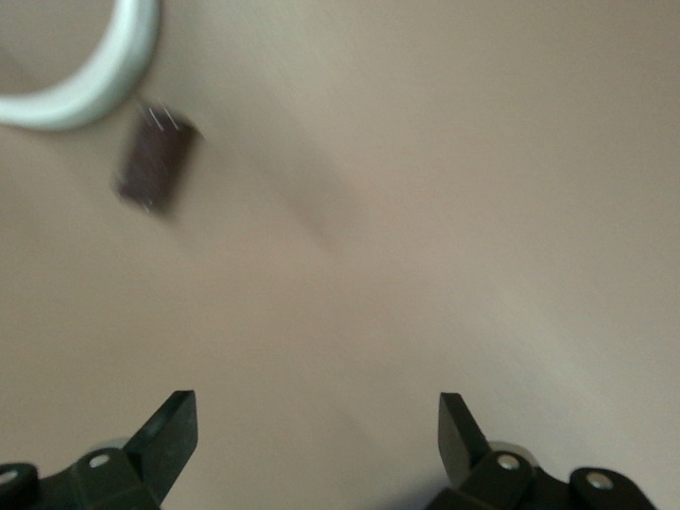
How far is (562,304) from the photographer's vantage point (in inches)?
10.83

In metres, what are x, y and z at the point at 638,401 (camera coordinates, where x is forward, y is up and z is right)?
(0.284, -0.099, 0.205)

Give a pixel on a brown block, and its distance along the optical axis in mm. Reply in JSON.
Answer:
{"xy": [154, 170], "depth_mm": 255}

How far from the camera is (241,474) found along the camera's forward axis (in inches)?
12.23

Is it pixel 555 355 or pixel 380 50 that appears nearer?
pixel 380 50

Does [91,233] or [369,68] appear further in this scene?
[91,233]

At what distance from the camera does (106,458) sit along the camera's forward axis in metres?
0.105

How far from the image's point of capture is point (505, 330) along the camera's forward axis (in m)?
0.281

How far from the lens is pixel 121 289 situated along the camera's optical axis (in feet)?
0.950

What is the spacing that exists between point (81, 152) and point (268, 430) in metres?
0.234

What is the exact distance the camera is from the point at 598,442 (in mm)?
291

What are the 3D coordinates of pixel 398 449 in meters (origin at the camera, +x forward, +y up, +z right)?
(0.300, -0.139, 0.041)

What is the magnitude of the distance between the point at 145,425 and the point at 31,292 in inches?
9.38

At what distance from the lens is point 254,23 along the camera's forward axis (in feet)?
0.837

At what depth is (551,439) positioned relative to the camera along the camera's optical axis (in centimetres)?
29.2

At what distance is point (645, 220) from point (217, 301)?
0.289m

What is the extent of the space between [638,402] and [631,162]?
6.48 inches

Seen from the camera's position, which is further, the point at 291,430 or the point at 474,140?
the point at 291,430
